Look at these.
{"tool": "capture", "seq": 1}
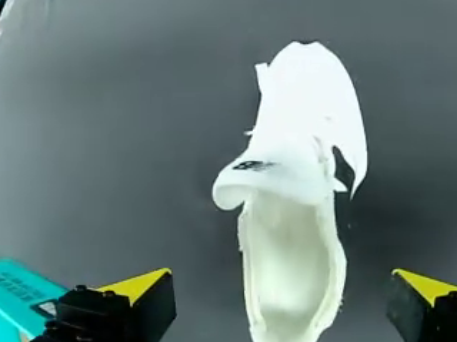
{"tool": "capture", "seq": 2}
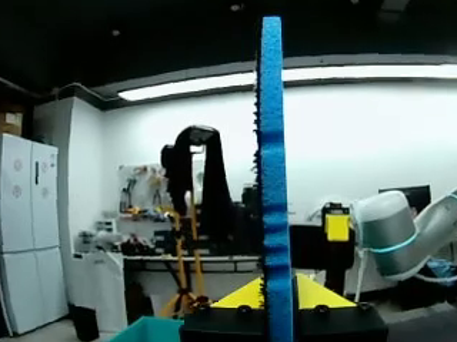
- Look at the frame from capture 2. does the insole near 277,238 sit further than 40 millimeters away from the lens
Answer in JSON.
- {"answer": true}
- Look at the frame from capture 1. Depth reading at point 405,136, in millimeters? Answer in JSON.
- {"answer_mm": 275}
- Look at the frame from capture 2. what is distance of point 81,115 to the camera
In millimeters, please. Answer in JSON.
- {"answer_mm": 3345}
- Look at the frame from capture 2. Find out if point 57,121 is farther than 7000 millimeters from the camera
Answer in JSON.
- {"answer": false}
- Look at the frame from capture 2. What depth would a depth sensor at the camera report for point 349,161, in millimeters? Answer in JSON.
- {"answer_mm": 2993}
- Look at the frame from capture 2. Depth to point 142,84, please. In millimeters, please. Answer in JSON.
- {"answer_mm": 3277}
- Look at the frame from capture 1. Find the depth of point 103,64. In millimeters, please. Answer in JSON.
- {"answer_mm": 415}
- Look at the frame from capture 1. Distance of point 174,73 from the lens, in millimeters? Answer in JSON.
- {"answer_mm": 369}
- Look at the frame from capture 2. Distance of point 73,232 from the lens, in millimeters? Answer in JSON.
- {"answer_mm": 3019}
